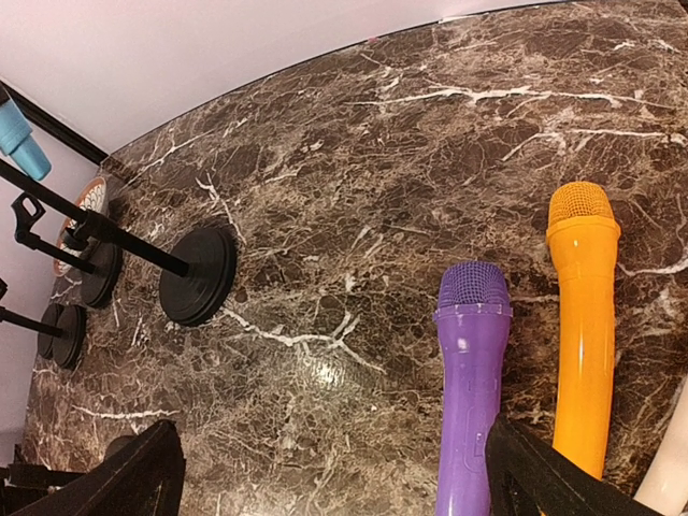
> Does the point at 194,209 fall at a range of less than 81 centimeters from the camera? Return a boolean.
True
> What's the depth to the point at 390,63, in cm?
~37.6 centimeters
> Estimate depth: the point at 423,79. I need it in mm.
~344 millimeters
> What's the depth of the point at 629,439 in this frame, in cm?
~15.4 centimeters
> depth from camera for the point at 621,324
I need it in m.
~0.182 meters
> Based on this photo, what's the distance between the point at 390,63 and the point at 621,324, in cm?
~34.7 centimeters
